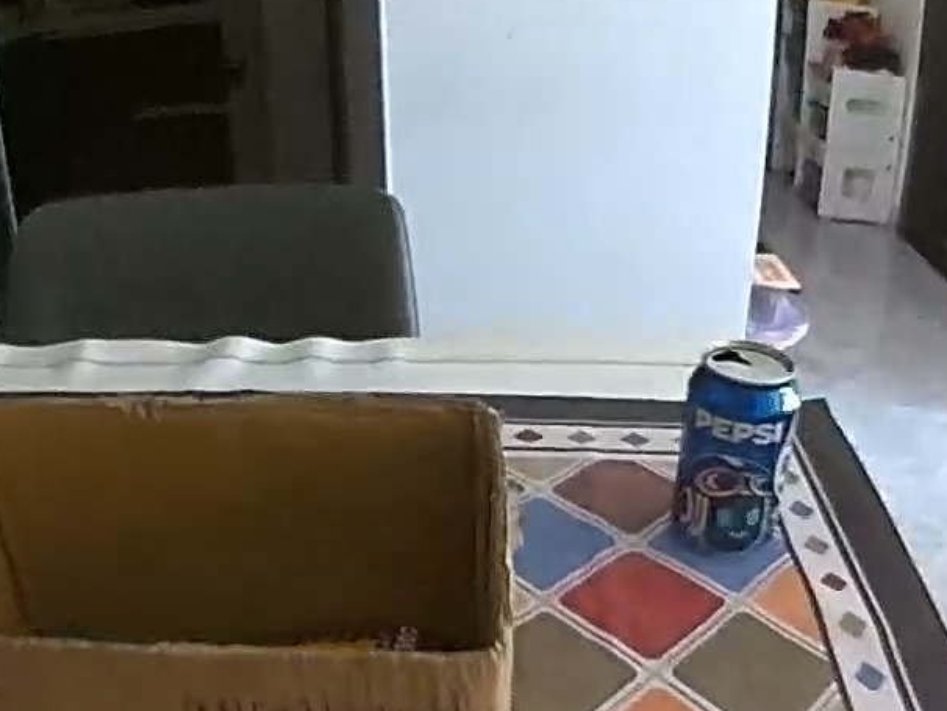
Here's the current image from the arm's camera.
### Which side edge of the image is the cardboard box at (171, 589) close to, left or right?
left

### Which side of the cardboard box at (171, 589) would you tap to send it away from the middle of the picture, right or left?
right

